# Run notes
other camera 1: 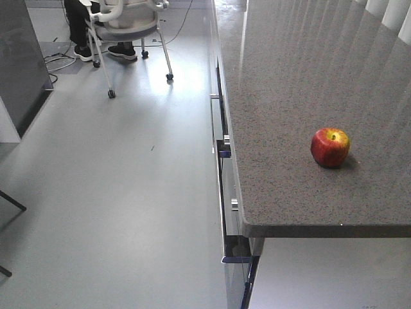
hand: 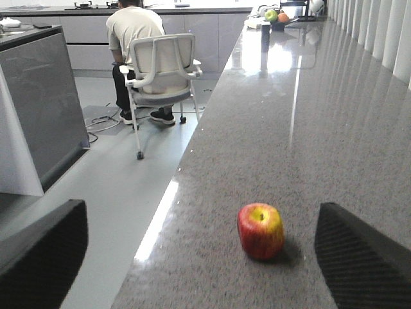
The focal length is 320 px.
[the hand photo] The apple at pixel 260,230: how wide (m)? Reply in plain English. I'd estimate 0.06 m.
